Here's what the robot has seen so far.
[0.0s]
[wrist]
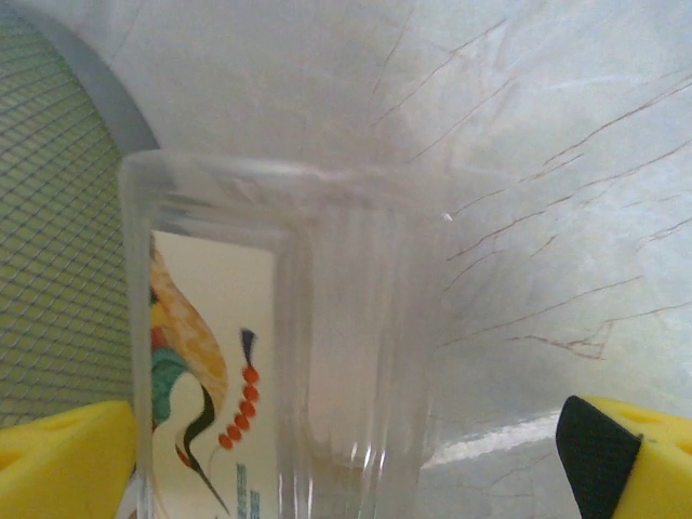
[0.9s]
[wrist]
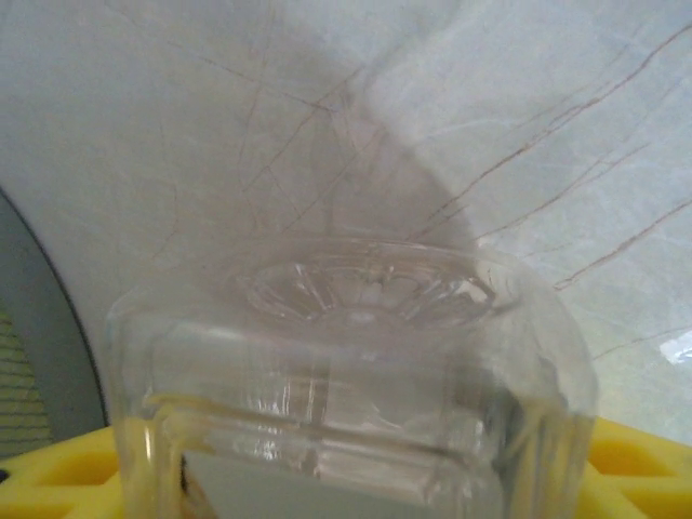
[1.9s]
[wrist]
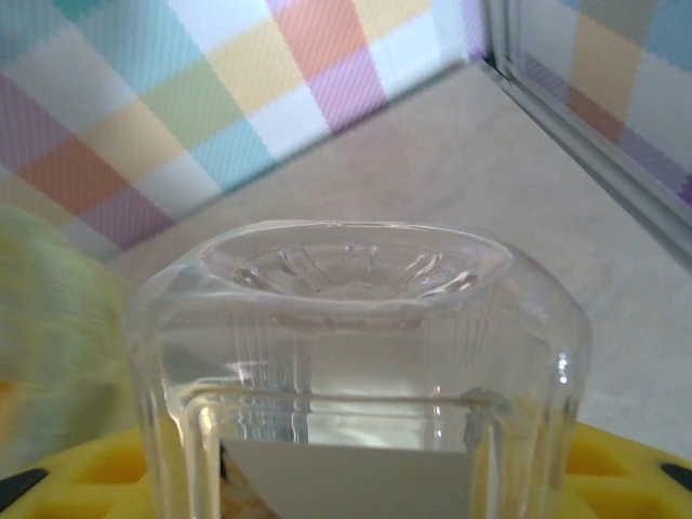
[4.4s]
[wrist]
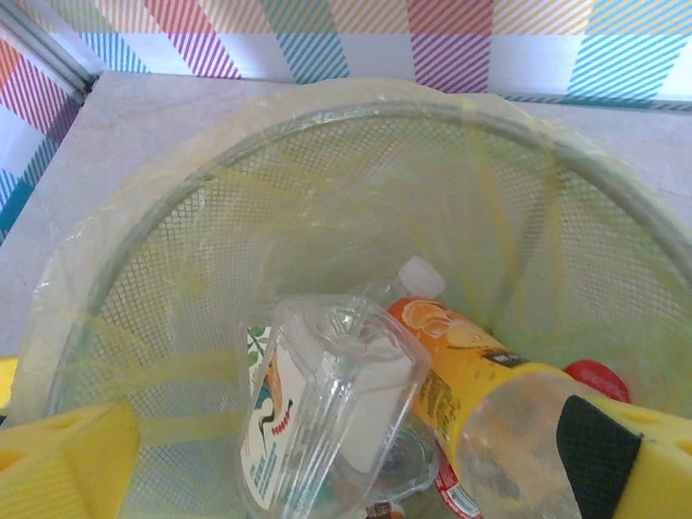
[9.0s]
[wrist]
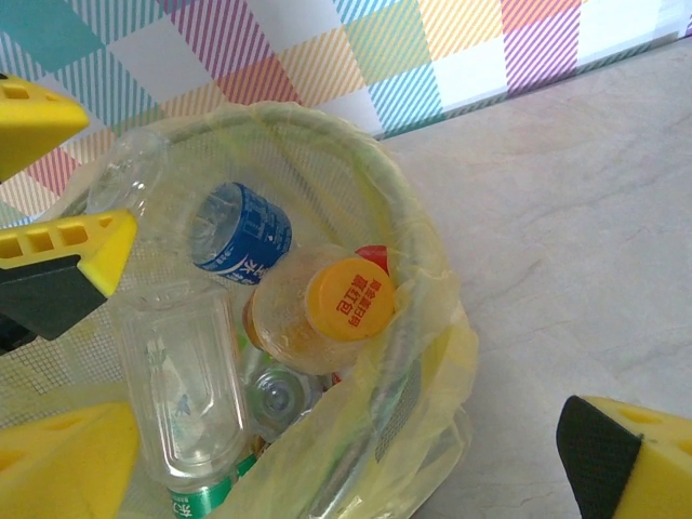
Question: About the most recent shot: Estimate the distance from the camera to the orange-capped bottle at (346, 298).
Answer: Its depth is about 16.6 centimetres.

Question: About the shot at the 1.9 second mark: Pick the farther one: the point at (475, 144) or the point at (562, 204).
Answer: The point at (475, 144) is farther.

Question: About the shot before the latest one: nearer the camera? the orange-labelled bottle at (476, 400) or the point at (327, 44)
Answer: The orange-labelled bottle at (476, 400) is nearer.

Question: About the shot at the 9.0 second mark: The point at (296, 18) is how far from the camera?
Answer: That's 48.0 centimetres.

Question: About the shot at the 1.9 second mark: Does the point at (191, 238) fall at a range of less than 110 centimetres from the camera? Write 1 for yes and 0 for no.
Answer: 1

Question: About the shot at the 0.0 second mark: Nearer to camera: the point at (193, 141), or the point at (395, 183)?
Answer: The point at (395, 183) is closer to the camera.

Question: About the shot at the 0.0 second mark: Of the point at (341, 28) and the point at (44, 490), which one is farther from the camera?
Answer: The point at (341, 28) is farther.

